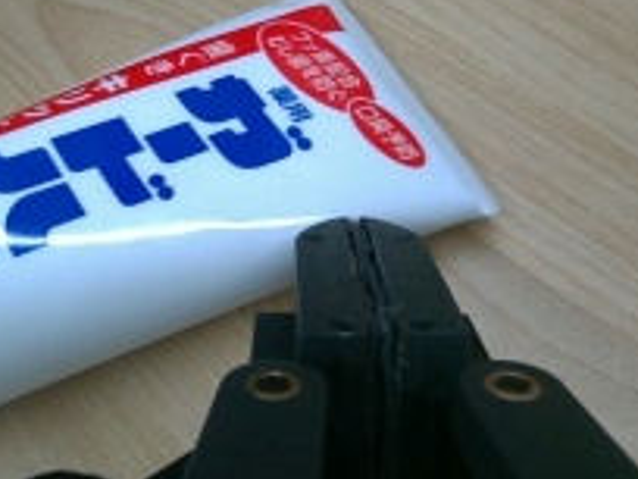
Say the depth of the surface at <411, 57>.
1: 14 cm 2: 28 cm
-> 1
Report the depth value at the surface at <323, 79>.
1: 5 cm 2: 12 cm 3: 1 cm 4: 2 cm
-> 2
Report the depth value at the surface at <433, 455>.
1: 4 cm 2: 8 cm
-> 2
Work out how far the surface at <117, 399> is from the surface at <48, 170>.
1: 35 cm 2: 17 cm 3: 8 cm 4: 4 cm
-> 4
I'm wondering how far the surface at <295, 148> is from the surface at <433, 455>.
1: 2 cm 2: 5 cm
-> 2
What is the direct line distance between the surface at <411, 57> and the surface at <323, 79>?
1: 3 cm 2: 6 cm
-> 1
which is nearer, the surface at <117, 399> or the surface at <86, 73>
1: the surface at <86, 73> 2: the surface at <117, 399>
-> 2
